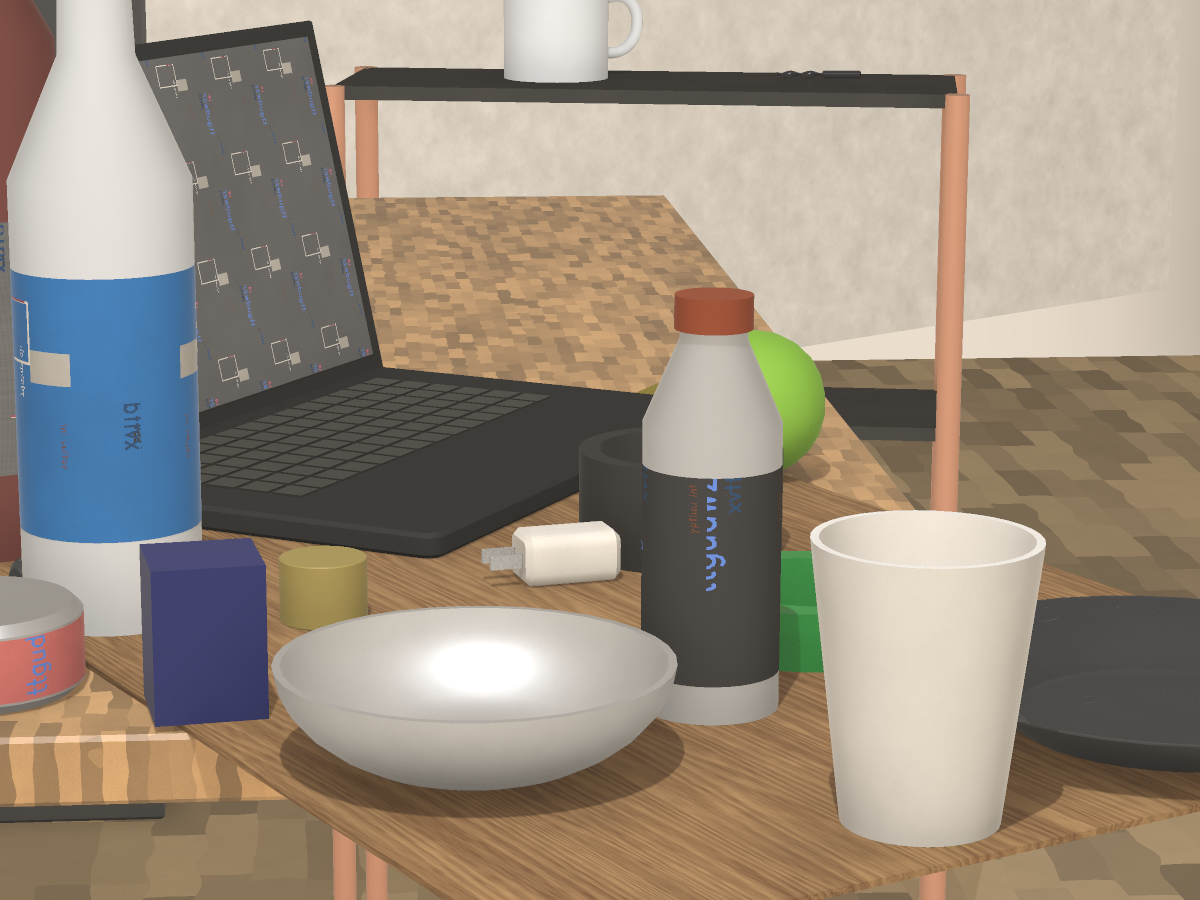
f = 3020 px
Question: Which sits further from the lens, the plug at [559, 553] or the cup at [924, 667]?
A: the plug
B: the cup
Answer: A

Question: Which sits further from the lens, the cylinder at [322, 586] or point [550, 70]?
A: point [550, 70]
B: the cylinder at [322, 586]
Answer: A

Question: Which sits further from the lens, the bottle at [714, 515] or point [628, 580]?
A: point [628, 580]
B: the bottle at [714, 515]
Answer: A

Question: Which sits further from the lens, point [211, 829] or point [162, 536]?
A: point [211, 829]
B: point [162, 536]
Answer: A

